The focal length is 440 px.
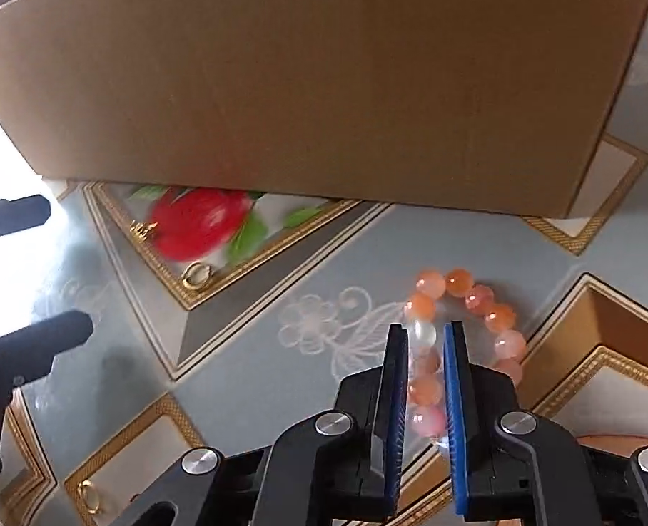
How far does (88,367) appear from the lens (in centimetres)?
15.9

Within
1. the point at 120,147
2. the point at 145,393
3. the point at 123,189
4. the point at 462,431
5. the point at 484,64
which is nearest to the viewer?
the point at 462,431

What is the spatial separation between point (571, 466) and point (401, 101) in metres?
0.103

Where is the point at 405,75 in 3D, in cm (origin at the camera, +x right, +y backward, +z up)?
(2.1, -11.0, 5.1)

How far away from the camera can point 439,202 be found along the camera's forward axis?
0.518 feet

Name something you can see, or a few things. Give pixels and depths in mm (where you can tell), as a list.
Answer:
- gold ring (196, 274)
- bead bracelet (467, 328)
- cardboard box (312, 50): 110 mm

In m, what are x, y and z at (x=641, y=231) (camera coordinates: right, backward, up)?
(0.118, -0.133, 0.011)

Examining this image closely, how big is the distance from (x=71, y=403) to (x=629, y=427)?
0.660 feet

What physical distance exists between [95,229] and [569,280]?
0.686ft

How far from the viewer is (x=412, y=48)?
0.333 feet

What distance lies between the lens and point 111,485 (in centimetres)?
13.2

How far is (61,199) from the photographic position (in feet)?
0.709

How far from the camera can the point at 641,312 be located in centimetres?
11.8

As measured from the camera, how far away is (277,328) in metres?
0.152

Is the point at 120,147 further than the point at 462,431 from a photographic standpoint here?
Yes

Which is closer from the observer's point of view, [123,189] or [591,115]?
[591,115]

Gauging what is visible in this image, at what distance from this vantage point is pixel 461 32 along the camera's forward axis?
9.3 cm

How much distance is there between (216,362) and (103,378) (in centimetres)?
5.3
